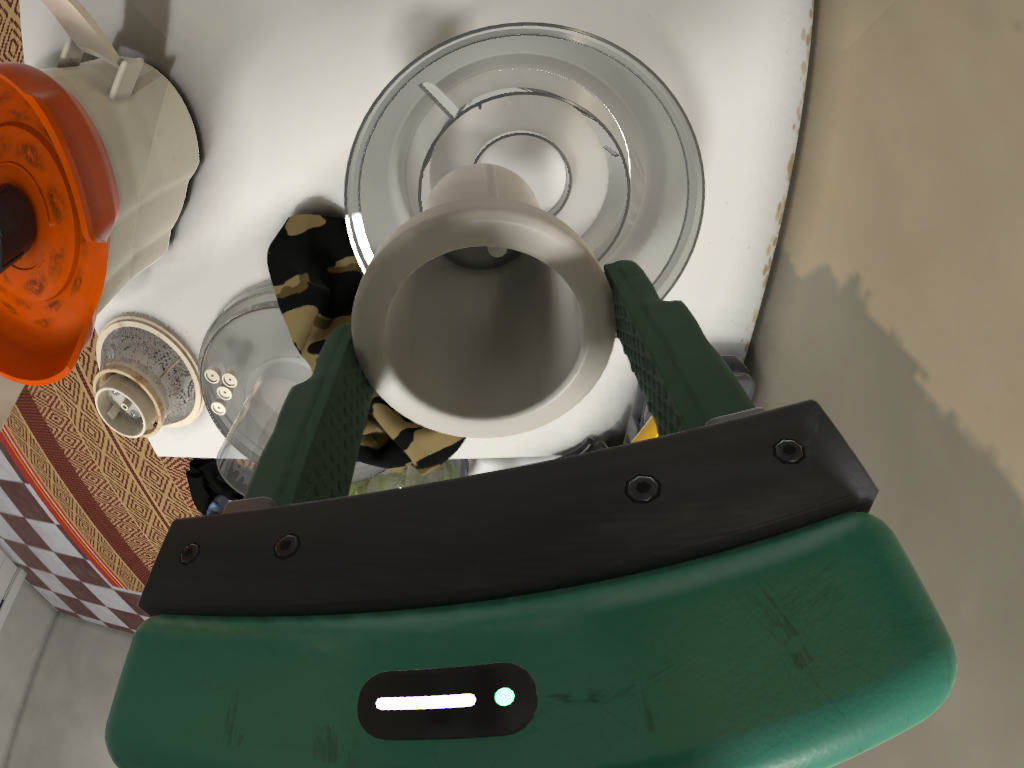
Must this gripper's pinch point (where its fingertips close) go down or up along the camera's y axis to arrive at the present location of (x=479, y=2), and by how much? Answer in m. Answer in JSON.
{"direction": "up", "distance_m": 0.209}

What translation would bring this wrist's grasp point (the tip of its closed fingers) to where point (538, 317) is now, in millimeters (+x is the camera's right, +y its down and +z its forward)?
(19, -5, 36)

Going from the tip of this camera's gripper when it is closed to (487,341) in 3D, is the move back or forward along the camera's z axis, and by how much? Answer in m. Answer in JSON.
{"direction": "forward", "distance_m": 0.040}

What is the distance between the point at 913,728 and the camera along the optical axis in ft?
0.538

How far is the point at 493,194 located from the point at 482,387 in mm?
67

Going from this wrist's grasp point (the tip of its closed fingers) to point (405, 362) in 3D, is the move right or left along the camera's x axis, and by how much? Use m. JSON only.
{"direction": "left", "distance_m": 0.025}

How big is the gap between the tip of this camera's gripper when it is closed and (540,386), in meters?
0.029

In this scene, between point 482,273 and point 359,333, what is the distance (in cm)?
11.7

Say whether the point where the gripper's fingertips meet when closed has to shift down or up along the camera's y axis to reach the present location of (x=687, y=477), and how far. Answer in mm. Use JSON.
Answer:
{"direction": "down", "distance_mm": 32}

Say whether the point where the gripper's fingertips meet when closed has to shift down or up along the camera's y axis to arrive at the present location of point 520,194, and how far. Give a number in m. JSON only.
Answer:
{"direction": "up", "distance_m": 0.052}

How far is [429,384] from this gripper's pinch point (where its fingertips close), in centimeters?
2.8

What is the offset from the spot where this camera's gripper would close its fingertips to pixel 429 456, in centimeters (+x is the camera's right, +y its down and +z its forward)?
(-5.2, 7.3, 20.5)

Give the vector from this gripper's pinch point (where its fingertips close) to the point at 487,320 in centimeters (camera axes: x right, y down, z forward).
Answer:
(-0.2, -0.6, 5.2)

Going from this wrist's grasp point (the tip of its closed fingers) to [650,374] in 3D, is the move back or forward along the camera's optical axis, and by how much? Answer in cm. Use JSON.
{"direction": "back", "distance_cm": 4.3}

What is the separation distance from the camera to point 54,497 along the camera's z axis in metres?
1.087

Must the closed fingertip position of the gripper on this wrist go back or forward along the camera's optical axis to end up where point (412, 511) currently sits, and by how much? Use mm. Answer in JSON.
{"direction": "back", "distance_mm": 86}

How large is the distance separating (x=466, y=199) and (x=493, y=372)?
2.66 inches

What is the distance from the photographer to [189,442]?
43.3cm

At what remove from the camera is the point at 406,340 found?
160 mm

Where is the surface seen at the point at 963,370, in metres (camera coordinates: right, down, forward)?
(0.223, -0.007, 0.171)
